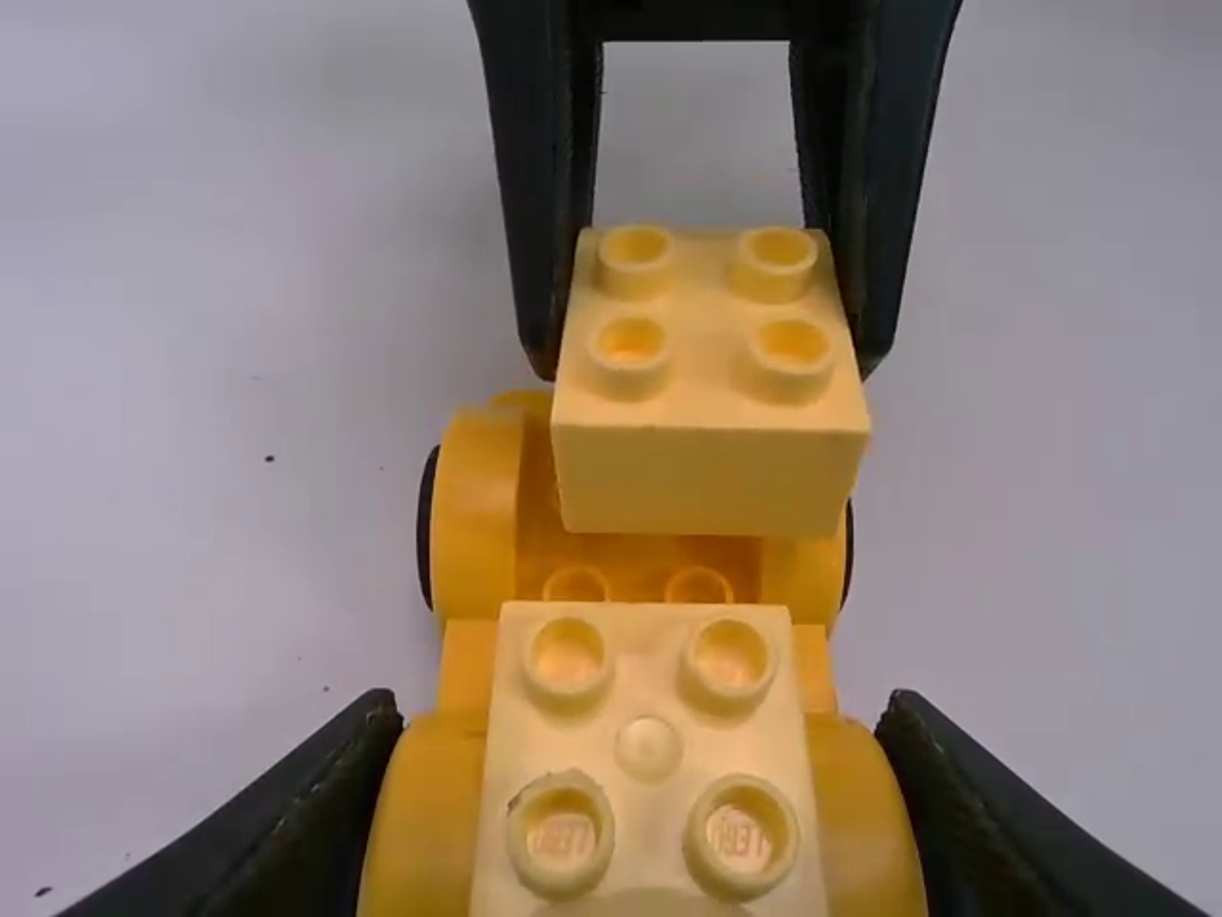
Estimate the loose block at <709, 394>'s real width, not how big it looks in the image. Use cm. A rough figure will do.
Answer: 3 cm
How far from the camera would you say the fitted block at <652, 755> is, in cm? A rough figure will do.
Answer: 7 cm
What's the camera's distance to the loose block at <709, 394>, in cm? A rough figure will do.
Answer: 8 cm
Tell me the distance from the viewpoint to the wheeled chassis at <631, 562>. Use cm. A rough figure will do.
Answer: 11 cm
